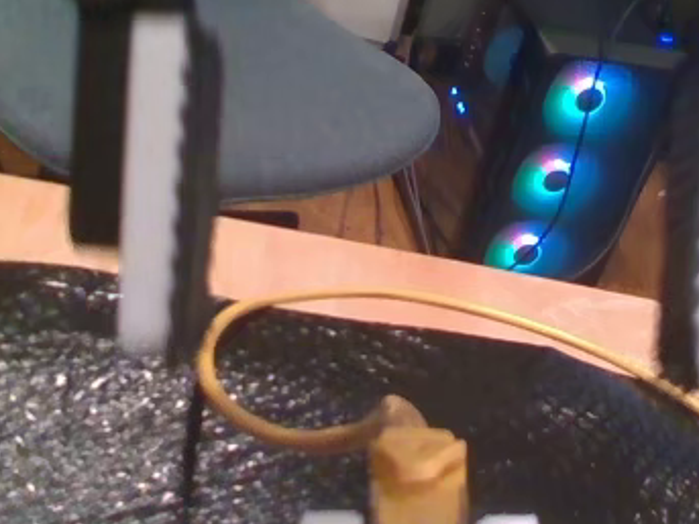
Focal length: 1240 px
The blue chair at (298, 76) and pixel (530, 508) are 88.8 centimeters apart.
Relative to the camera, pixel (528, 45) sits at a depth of 146.6 centimeters.
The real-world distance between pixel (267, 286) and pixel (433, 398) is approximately 16.3 centimeters.
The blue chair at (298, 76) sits 127.8 centimeters from the camera.
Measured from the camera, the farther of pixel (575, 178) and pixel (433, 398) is pixel (575, 178).
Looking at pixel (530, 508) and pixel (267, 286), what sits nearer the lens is pixel (530, 508).
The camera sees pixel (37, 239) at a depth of 61.5 centimeters.
